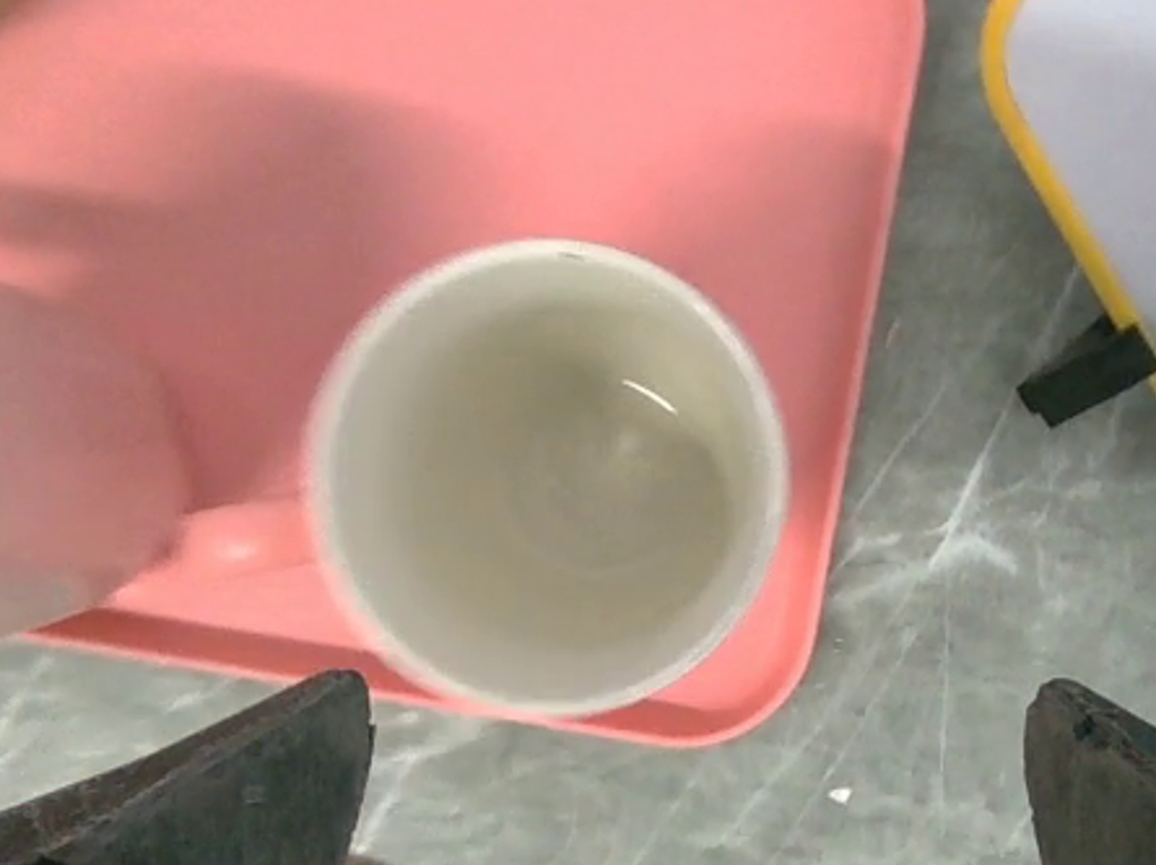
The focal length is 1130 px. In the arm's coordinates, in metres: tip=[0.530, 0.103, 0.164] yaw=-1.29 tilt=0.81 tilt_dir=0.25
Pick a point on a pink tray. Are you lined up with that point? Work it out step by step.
Pink tray: at (248, 123)
Where the gripper would land if lowered vertically: (702, 647)
Gap right in the picture ≈ -0.116 m
Gap up in the picture ≈ 0.122 m
Picture right, in the arm's axes = (cos(yaw), sin(yaw)) = (cos(-1.29), sin(-1.29)) = (0.277, -0.961)
Picture up, in the arm's axes = (-sin(yaw), cos(yaw)) = (0.961, 0.277)
Move = gap right · picture right + gap up · picture up = -0.116 · (0.277, -0.961) + 0.122 · (0.961, 0.277) = (0.085, 0.145) m
New position = tip + move = (0.530, 0.103) + (0.085, 0.145) = (0.615, 0.248) m
Length of the move = √(0.085² + 0.145²) = 0.168 m
Lined up (within 0.02 m)? 0.168 ≥ 0.02, so no
